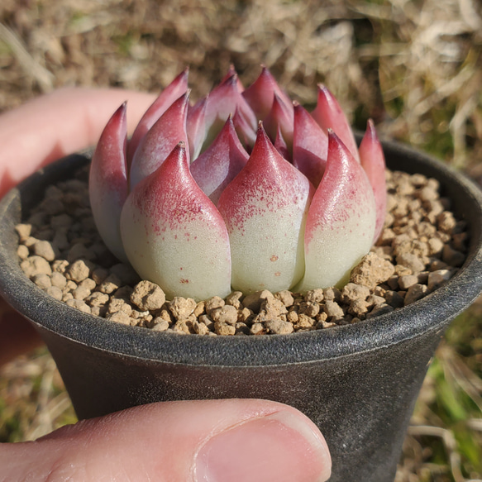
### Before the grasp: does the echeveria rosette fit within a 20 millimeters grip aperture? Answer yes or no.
no

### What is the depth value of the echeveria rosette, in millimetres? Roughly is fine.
115 millimeters

